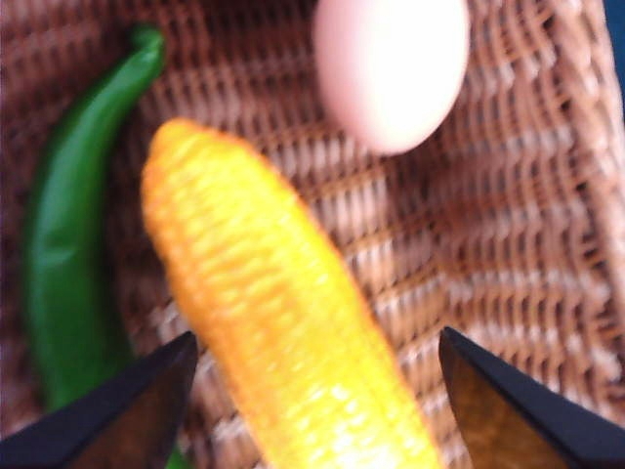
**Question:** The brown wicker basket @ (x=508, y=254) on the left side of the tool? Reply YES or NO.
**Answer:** NO

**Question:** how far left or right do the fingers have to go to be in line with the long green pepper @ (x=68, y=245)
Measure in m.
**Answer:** left 0.07 m

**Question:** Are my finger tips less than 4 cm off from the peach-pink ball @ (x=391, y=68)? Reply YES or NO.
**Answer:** NO

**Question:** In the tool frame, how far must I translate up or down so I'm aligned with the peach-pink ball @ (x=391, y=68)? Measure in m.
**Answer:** up 0.07 m

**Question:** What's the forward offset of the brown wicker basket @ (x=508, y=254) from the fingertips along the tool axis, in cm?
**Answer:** 3 cm

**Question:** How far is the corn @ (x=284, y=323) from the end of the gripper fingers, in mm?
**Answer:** 17 mm

